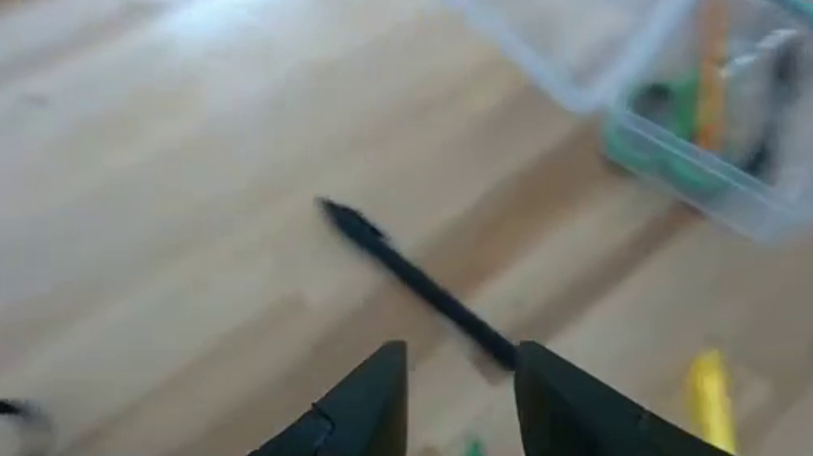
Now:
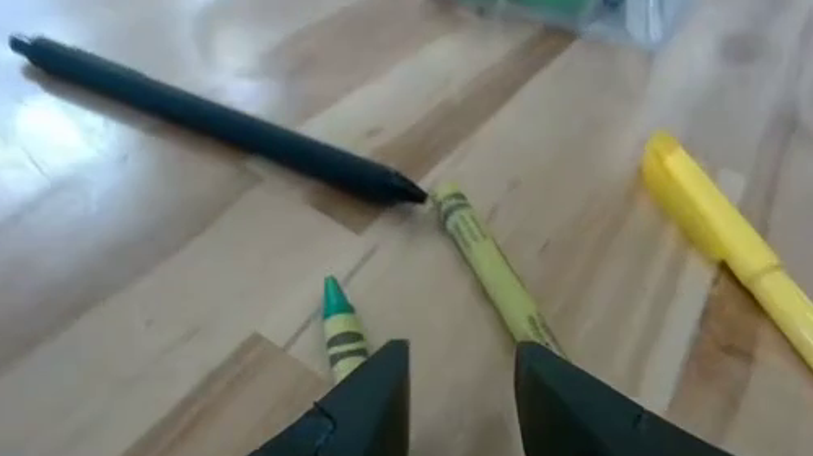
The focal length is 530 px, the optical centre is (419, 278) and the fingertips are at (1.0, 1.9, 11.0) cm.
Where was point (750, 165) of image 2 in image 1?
[780, 377]
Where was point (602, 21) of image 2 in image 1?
[728, 206]
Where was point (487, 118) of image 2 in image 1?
[599, 299]
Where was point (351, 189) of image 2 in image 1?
[493, 351]
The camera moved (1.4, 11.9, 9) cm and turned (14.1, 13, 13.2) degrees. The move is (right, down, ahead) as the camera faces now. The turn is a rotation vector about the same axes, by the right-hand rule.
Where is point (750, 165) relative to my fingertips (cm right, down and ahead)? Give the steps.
Match in image 1: (780, 377)
Lens distortion: small
Without the rotation = (780, 377) rotated by (-14.1, -13, -13.2) degrees = (666, 430)
Disparity in y = 430 − 165 = 265 px
Pixels from centre = 430 − 278 = 152 px
Depth = (focal length × move down − pixels from centre × move ahead) ÷ disparity = (530 × 11.9 − 152 × 9) ÷ 265 = (6307 − 1368) ÷ 265 = 4939 ÷ 265 = 18.6 cm
Right of the camera ≈ 11.8 cm
Down from the camera ≈ -4.0 cm
From the fingertips = (right, down, depth) − fingertips = (11.8, -4.0, 18.6) − (1.0, 1.9, 11.0) = (10.8, -5.9, 7.6) cm
Would the fingertips close on that exact spot? no
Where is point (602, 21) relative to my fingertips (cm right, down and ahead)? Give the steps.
Match in image 1: (728, 206)
Lens distortion: small
Without the rotation = (728, 206) rotated by (-14.1, -13, -13.2) degrees = (573, 289)
Disparity in y = 289 − 21 = 268 px
Pixels from centre = 289 − 278 = 11 px
Depth = (focal length × move down − pixels from centre × move ahead) ÷ disparity = (530 × 11.9 − 11 × 9) ÷ 268 = (6307 − 99) ÷ 268 = 6208 ÷ 268 = 23.2 cm
Right of the camera ≈ 8.1 cm
Down from the camera ≈ -11.4 cm
From the fingertips = (right, down, depth) − fingertips = (8.1, -11.4, 23.2) − (1.0, 1.9, 11.0) = (7.1, -13.3, 12.2) cm
Would the fingertips close on that exact spot? no
